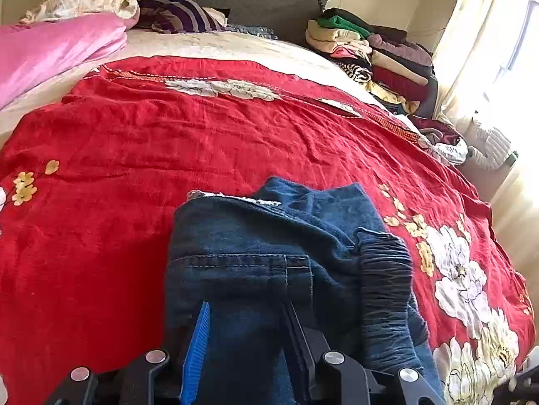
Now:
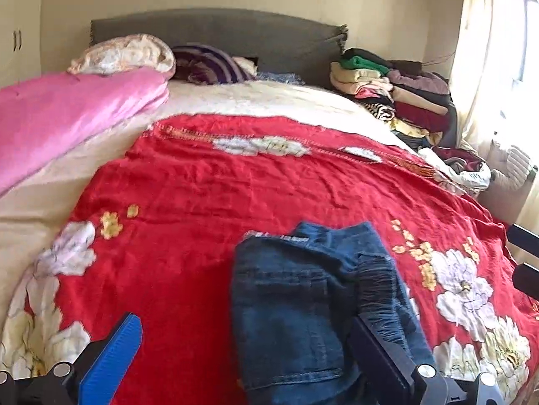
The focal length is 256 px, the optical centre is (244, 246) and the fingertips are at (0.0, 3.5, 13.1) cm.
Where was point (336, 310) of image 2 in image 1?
[327, 324]
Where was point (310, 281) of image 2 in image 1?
[287, 274]
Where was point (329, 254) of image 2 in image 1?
[316, 229]
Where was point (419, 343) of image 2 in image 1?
[422, 349]
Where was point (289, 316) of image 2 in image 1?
[256, 335]
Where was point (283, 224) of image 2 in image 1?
[247, 180]
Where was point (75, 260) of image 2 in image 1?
out of view
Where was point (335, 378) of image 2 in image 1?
out of view
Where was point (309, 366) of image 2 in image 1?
out of view
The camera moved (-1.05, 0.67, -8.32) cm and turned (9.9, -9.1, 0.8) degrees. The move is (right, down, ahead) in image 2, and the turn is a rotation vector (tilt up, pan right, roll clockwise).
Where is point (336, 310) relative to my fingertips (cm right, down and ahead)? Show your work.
Same point in image 1: (327, 324)
Lens distortion: small
Without the rotation = (327, 324) rotated by (-9.9, 9.1, -0.8) degrees = (385, 382)
Parallax in y = 382 - 310 = 72 px
Pixels from centre = 382 - 246 = 136 px
Depth = (focal length × move down - pixels from centre × move ahead) / parallax = (256 × 0.67 - 136 × (-8.32)) / 72 = (171.52 - (-1131.52)) / 72 = 1303.04 / 72 = 18.1 cm
Right of the camera ≈ 7.0 cm
Down from the camera ≈ 4.9 cm
From the fingertips = (right, down, depth) - fingertips = (7.0, 4.9, 18.1) - (0.0, 3.5, 13.1) = (7.0, 1.4, 5.0) cm
Would closing now pinch that exact spot? no
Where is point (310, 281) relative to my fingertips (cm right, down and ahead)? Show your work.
Same point in image 1: (287, 274)
Lens distortion: small
Without the rotation = (287, 274) rotated by (-9.9, 9.1, -0.8) degrees = (334, 321)
Parallax in y = 321 - 281 = 40 px
Pixels from centre = 321 - 246 = 75 px
Depth = (focal length × move down - pixels from centre × move ahead) / parallax = (256 × 0.67 - 75 × (-8.32)) / 40 = (171.52 - (-624)) / 40 = 795.52 / 40 = 19.9 cm
Right of the camera ≈ 5.3 cm
Down from the camera ≈ 2.9 cm
From the fingertips = (right, down, depth) - fingertips = (5.3, 2.9, 19.9) - (0.0, 3.5, 13.1) = (5.3, -0.6, 6.8) cm
Would closing now pinch that exact spot? no
